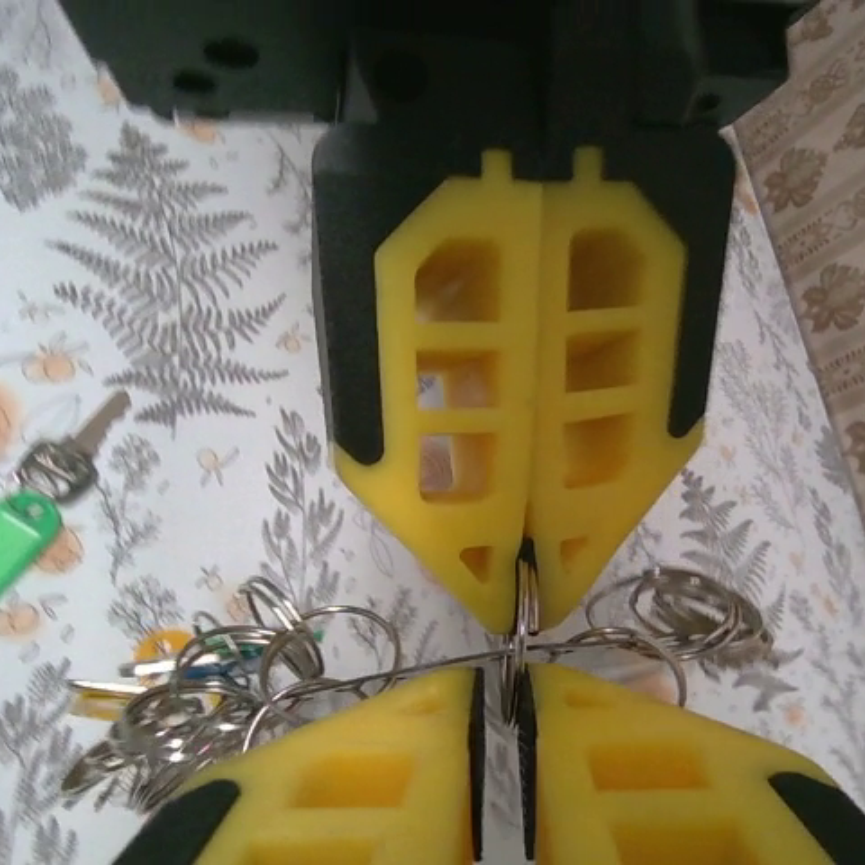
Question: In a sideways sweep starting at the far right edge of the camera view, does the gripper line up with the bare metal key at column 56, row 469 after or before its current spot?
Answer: After.

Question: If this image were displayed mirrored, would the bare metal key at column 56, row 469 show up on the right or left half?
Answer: Right.

